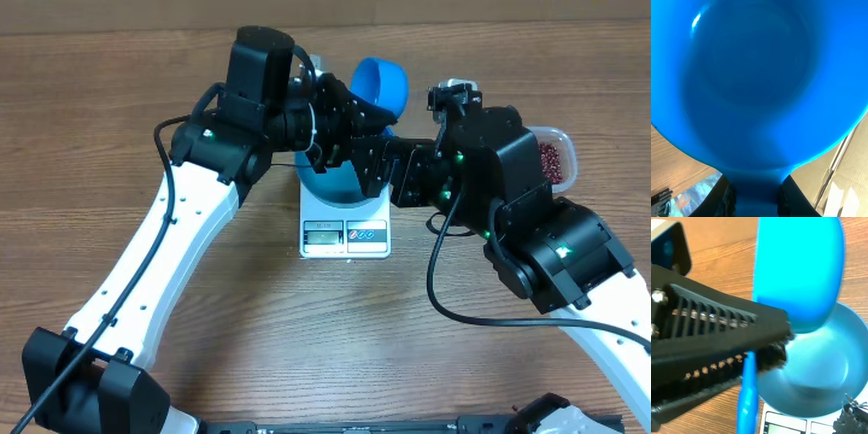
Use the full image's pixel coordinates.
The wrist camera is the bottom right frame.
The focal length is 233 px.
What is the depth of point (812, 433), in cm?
34.0
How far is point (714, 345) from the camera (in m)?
0.10
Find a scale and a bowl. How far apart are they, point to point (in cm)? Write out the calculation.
Scale: pixel (794, 432), depth: about 35.3 cm
Bowl: pixel (837, 360), depth: about 34.4 cm
Offset across the image: about 12.7 cm
Depth offset = 35.3 - 34.4 = 0.9 cm
Straight-line distance = sqrt(offset across the image^2 + depth offset^2) = sqrt(12.7^2 + 0.9^2) = 12.7 cm
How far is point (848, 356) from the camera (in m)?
0.34
